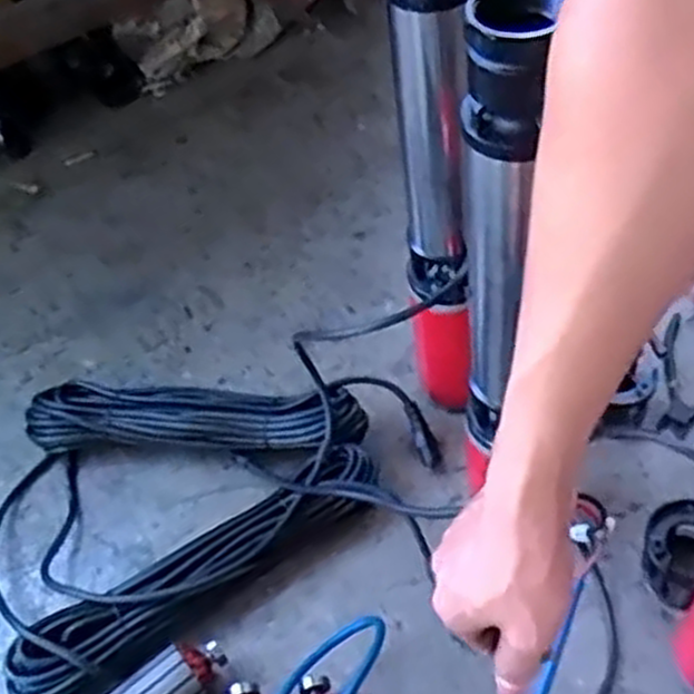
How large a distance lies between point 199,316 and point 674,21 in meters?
0.82

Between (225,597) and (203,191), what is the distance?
23.22 inches

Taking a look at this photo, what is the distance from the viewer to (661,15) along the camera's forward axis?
0.919 feet

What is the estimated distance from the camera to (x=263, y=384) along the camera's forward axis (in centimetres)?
98.1

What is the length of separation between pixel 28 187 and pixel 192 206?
233 mm

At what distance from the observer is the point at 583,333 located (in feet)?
1.18

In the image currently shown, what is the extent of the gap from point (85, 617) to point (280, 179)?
63.2 cm

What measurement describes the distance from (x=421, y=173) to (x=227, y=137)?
646 mm

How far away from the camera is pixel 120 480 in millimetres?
928

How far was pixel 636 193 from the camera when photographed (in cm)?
31.7

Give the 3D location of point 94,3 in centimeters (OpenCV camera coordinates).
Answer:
(-34.0, -46.3, 119.1)

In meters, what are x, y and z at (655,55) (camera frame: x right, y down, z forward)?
(0.104, -0.099, 0.288)

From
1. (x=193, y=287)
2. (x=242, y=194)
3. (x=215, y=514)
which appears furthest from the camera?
(x=242, y=194)

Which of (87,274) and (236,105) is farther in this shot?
(236,105)

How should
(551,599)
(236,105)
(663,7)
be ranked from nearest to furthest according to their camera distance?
(663,7) < (551,599) < (236,105)

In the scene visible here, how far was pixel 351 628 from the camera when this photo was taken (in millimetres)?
758

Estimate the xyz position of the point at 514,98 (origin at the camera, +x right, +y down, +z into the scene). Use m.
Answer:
(0.084, -0.125, 0.435)

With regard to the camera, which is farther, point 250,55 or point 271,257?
point 250,55

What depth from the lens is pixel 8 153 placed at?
1.29 m

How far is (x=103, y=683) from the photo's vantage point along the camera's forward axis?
78.1 cm

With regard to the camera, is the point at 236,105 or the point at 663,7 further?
the point at 236,105

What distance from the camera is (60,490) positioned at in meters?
0.93

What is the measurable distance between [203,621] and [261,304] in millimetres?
379
